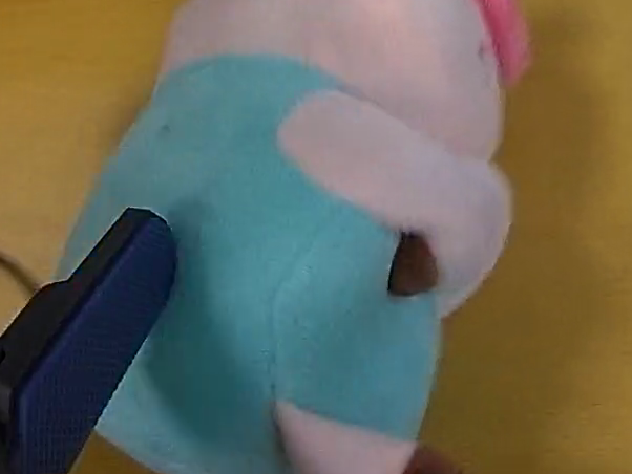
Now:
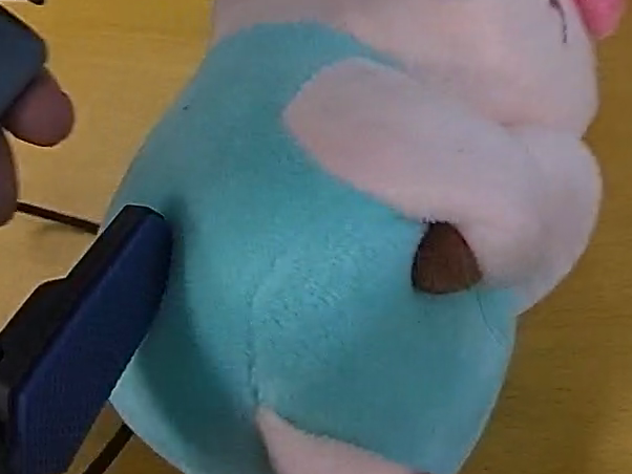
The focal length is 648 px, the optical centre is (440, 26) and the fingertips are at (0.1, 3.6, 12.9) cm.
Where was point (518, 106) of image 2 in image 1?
[453, 135]
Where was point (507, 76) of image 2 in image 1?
[445, 108]
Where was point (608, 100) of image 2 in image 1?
[511, 131]
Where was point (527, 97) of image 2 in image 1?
[460, 127]
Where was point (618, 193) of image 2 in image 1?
[528, 214]
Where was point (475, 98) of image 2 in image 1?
[422, 127]
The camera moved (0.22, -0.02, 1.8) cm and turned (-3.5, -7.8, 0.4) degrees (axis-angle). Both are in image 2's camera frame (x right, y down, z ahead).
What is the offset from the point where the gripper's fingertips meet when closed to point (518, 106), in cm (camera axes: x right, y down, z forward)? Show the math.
In image 1: (453, 135)
Lens distortion: too large to triangulate
Depth by eye ~ 12.5 cm
Right of the camera = (x - centre x) * depth / focal length = (518 - 440) * 12.5 / 648 = 1.5 cm
Down from the camera = (y - centre y) * depth / focal length = (106 - 26) * 12.5 / 648 = 1.5 cm
Offset = (right, down, depth) - fingertips = (1.5, 1.5, 12.5) - (0.1, 3.6, 12.9) = (1.4, -2.1, -0.4) cm
Is that point where the fingertips would close? no
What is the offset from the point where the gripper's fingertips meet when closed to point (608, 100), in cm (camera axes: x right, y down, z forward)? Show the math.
In image 1: (511, 131)
Lens distortion: small
With the camera's turn undone = (511, 131) rotated by (3.5, 7.8, -0.4) degrees = (602, 92)
Disparity in y = 92 - 100 = -8 px, too small to triangulate
Depth by eye ~ 20.2 cm
Right of the camera ~ 5.4 cm
Down from the camera ~ 2.4 cm
Offset = (right, down, depth) - fingertips = (5.4, 2.4, 20.2) - (0.1, 3.6, 12.9) = (5.3, -1.2, 7.3) cm
Is that point where the fingertips would close? no
